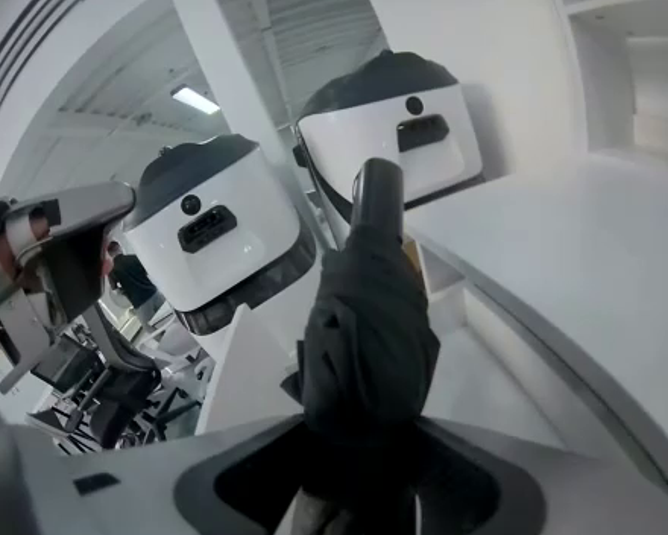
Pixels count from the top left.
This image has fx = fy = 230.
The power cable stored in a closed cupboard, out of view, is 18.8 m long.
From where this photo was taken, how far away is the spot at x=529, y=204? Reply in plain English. The spot at x=529, y=204 is at a depth of 7.2 inches.
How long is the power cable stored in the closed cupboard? 18.8 m
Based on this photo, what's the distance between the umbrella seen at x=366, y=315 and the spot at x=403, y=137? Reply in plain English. Between the umbrella seen at x=366, y=315 and the spot at x=403, y=137, the distance is 24.6 inches.
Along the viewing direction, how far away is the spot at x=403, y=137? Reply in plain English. The distance from the camera to the spot at x=403, y=137 is 22.3 inches.
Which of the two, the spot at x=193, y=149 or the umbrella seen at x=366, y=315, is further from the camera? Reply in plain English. Checking the spot at x=193, y=149 against the umbrella seen at x=366, y=315, the farther from the camera turns out to be the spot at x=193, y=149.
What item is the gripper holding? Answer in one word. Umbrella
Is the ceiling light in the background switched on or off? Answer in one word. On
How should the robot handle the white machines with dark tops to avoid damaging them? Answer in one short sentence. Keep clear of them and avoid bumping their glossy fronts.
